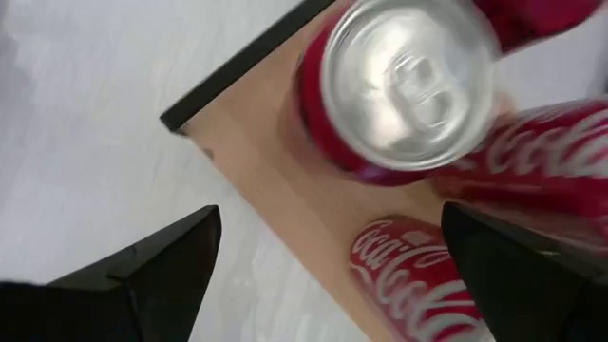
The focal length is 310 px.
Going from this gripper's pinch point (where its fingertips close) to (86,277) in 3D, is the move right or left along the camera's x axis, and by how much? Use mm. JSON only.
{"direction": "left", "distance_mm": 51}

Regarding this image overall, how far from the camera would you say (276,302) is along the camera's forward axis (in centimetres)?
35.7

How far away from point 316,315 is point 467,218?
313 millimetres

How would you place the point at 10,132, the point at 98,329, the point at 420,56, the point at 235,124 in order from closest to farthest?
the point at 98,329
the point at 420,56
the point at 235,124
the point at 10,132

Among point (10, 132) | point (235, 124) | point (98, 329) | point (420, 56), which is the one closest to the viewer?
point (98, 329)

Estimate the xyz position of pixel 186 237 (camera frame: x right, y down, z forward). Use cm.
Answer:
(-3.0, 1.7, 7.8)

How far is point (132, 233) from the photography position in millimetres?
335

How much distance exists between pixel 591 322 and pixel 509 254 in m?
0.02

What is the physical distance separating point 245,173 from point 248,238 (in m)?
0.17

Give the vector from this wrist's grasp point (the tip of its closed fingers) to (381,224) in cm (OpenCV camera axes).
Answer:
(4.0, 1.7, 9.1)

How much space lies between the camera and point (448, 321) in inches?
4.08

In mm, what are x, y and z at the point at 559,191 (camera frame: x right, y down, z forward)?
(104, 8, 123)

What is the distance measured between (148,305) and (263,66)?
171mm

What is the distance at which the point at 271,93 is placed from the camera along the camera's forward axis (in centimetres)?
20.5

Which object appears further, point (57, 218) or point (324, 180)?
point (57, 218)

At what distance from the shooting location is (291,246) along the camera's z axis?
0.688ft

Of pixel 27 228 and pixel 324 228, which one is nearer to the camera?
pixel 324 228

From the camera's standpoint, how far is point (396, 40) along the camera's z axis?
0.289 ft

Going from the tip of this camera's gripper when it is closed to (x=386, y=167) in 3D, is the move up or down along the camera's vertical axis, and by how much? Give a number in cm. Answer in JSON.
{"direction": "up", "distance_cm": 2.0}

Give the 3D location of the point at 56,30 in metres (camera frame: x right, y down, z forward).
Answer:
(-0.262, -0.149, 0.322)

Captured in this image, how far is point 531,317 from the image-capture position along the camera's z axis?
72mm

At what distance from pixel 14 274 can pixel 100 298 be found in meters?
0.39

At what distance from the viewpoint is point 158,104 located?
0.34 metres

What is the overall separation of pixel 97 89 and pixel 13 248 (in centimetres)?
18.8

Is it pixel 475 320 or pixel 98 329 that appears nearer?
pixel 98 329

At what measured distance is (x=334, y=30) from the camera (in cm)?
8.6

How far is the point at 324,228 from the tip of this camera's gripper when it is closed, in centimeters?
10.5
